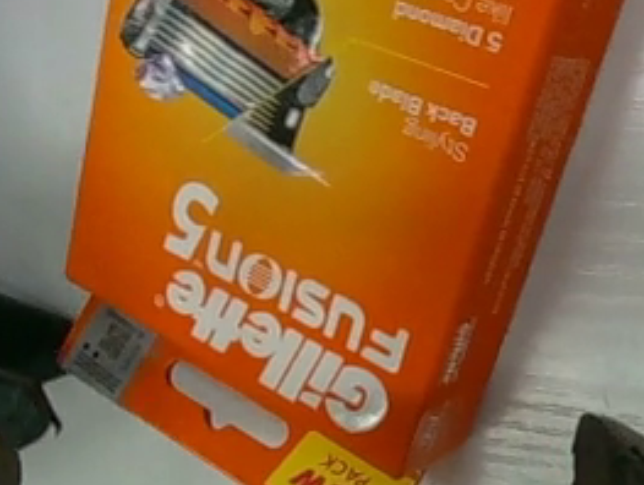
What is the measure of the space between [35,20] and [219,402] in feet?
0.409

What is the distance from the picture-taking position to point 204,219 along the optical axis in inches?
7.90

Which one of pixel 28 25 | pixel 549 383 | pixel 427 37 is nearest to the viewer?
pixel 427 37

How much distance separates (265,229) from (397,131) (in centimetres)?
3.6

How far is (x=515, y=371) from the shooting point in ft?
0.631

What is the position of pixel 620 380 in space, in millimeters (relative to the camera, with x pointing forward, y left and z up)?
(180, -56, -26)

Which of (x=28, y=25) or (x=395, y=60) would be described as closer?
(x=395, y=60)

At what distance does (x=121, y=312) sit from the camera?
8.80 inches

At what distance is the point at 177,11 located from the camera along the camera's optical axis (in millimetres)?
197

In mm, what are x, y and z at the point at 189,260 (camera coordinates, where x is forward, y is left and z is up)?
(205, 28, -4)

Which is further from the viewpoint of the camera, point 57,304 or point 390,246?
point 57,304

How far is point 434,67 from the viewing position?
0.164m

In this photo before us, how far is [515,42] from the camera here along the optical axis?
155 mm

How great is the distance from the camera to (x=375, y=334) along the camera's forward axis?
17.9cm

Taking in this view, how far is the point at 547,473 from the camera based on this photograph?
0.627 feet

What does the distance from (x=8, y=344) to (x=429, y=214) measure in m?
0.144

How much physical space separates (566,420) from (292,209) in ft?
0.221

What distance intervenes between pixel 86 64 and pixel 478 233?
0.137 meters

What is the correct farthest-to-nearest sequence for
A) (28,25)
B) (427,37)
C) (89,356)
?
1. (28,25)
2. (89,356)
3. (427,37)

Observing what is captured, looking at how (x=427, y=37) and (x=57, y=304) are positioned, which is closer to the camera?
(x=427, y=37)

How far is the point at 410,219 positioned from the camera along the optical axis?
171 mm

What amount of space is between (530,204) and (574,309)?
0.081ft

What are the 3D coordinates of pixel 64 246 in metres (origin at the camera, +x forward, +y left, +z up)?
(0.272, 0.072, -0.001)
